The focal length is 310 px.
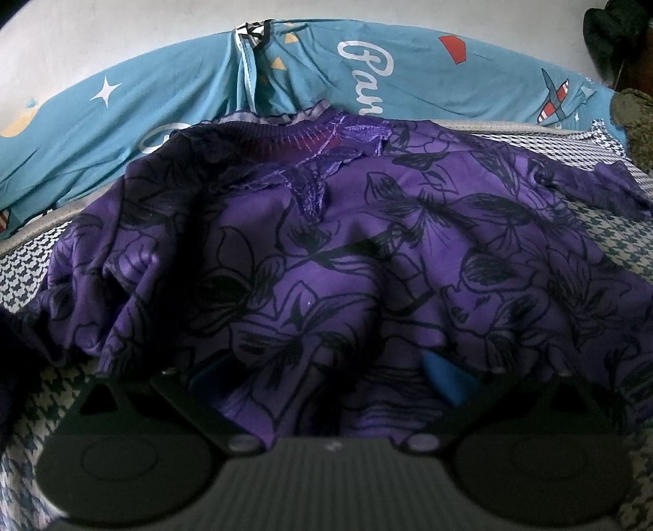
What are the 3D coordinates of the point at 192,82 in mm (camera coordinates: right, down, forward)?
(-175, -247, 289)

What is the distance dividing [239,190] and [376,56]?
0.299 m

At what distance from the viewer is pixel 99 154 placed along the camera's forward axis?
11.12 inches

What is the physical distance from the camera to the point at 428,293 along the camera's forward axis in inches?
6.76

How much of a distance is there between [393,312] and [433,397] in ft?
0.175

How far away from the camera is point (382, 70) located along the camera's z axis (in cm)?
35.3

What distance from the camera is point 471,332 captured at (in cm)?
15.3

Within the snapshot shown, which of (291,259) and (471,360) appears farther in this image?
(291,259)

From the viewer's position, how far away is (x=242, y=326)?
0.527ft

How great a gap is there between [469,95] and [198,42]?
1.393 ft

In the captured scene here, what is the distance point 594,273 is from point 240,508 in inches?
10.47

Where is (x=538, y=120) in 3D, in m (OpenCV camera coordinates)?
(0.428, -0.333, 0.460)

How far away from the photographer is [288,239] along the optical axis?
0.679ft

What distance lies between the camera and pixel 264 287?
0.583ft

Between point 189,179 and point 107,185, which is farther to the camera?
point 107,185

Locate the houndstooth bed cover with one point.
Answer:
(612, 241)

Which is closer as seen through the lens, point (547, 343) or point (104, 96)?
point (547, 343)

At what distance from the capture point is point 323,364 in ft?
0.380
